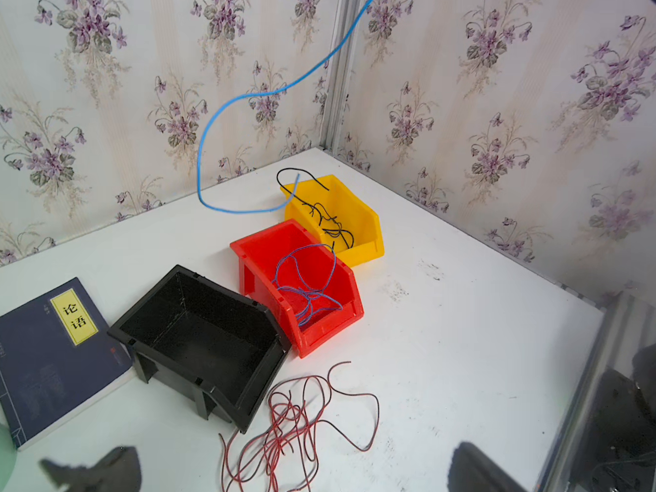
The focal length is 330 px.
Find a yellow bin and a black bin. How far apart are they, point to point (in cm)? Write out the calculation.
Yellow bin: at (322, 201), depth ≈ 64.9 cm
Black bin: at (207, 341), depth ≈ 45.7 cm
Gap across the image ≈ 27.9 cm
Depth gap = 64.9 - 45.7 = 19.2 cm
Straight-line distance = √(gap across the image² + depth gap²) = √(27.9² + 19.2²) = 33.9 cm
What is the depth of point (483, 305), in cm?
56.6
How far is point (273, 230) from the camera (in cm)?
51.8
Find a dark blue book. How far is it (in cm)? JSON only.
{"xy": [57, 363], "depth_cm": 40.7}
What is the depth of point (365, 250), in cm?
56.3
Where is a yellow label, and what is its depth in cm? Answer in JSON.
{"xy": [76, 320], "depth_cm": 44.9}
